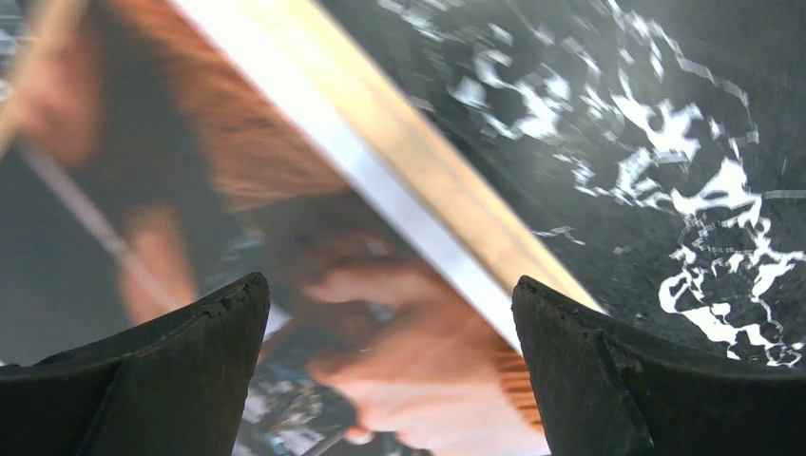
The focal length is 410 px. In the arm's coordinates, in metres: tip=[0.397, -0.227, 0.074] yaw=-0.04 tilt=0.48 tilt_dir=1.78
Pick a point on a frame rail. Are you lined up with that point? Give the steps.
Frame rail: pixel (418, 161)
Going straight down, the gripper lands at: (401, 232)
Gap right in the picture ≈ 0.007 m
Gap up in the picture ≈ 0.033 m
Picture right, in the arm's axes = (cos(yaw), sin(yaw)) = (cos(-0.04), sin(-0.04)) = (0.999, -0.040)
Picture up, in the arm's axes = (-sin(yaw), cos(yaw)) = (0.040, 0.999)
Move = gap right * picture right + gap up * picture up = 0.007 * (0.999, -0.040) + 0.033 * (0.040, 0.999) = (0.008, 0.033) m
Goal = tip + move = (0.397, -0.227) + (0.008, 0.033) = (0.405, -0.194) m
Distance to move = sqrt(0.008^2 + 0.033^2) = 0.034 m
Lined up (within 0.02 m)? 0.034 >= 0.02, so no
